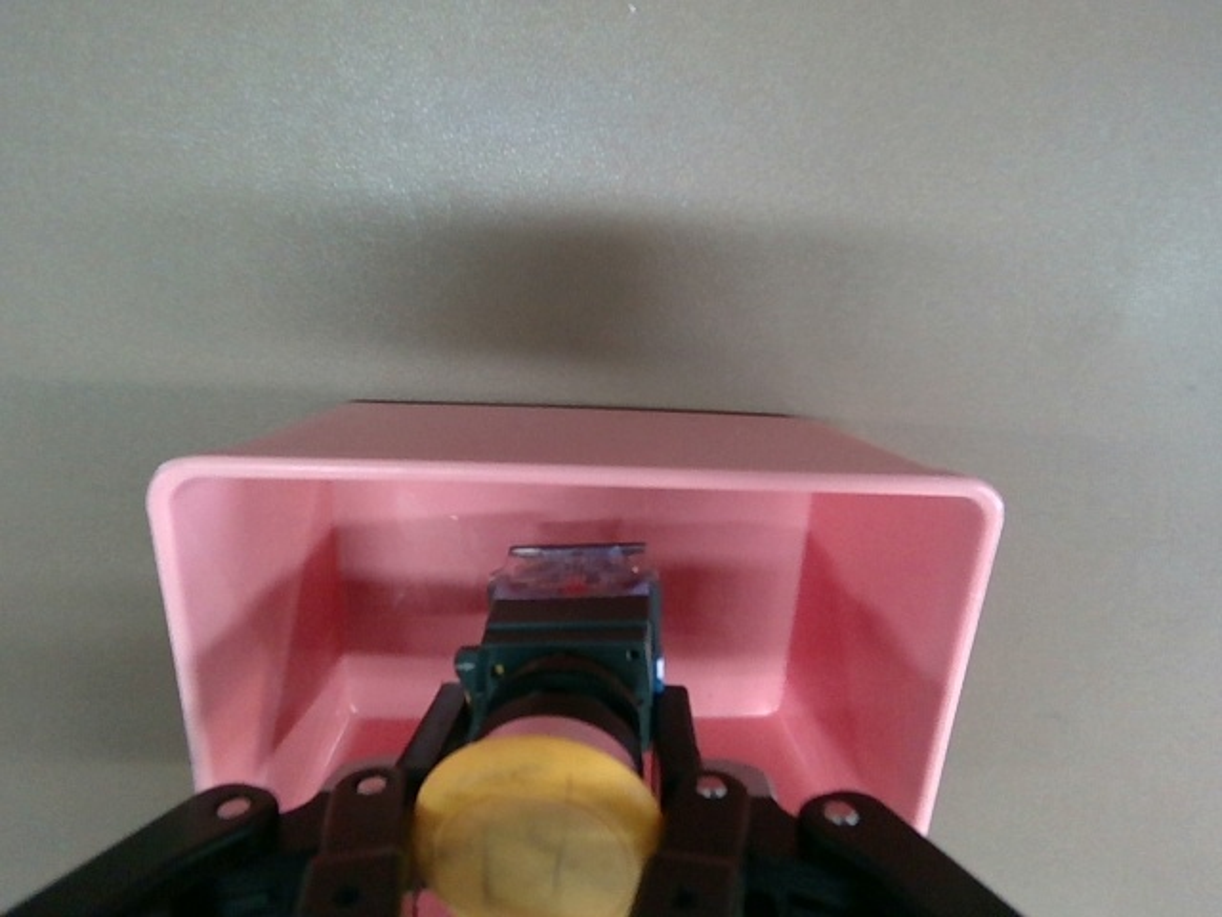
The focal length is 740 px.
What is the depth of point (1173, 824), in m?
0.259
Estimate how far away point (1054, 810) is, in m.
0.252
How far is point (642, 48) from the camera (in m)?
0.169
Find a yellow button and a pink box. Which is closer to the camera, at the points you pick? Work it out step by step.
Yellow button: at (537, 826), depth ≈ 10.3 cm
Pink box: at (329, 549), depth ≈ 19.2 cm
Compare the depths: 10.3 < 19.2
Closer to the camera: yellow button
